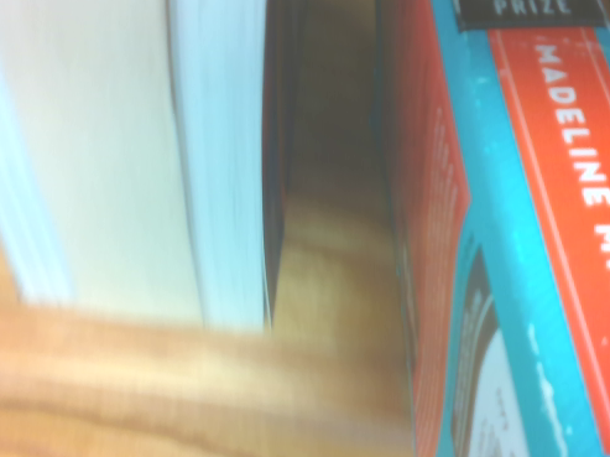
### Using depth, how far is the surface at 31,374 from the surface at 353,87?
about 0.171 m

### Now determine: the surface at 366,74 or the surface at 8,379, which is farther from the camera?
the surface at 366,74

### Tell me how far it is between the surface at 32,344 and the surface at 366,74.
about 0.176 m

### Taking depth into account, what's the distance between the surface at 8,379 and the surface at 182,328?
about 0.052 m

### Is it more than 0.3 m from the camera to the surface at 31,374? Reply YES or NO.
NO

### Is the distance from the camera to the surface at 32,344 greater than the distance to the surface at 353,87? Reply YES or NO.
NO

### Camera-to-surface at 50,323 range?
about 0.231 m

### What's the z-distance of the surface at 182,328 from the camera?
about 0.236 m

